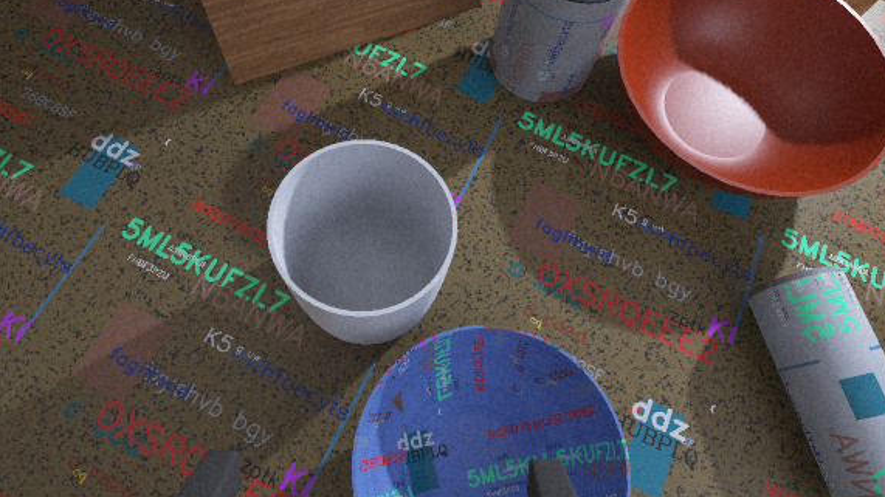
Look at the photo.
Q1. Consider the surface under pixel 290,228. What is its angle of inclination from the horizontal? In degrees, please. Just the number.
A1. 89

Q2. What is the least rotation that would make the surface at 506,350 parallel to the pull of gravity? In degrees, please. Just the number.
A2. 21

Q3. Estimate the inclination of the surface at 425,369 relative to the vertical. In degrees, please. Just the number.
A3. 27

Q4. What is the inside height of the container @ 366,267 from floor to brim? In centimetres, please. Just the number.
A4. 8.5

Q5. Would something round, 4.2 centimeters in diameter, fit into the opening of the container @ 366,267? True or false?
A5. True

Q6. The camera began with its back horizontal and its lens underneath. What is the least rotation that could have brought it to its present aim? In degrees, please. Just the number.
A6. 20

